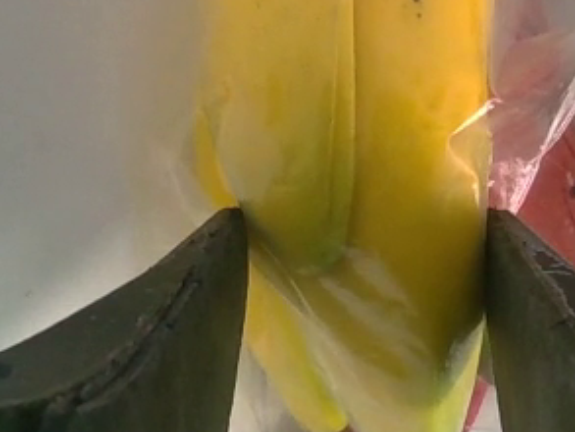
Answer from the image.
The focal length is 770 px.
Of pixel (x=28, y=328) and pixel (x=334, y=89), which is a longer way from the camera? Pixel (x=28, y=328)
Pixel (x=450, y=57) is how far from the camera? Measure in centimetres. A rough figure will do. 11 cm
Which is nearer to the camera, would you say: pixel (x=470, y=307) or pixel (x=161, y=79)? Pixel (x=470, y=307)
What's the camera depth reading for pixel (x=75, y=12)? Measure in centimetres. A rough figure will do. 16 cm
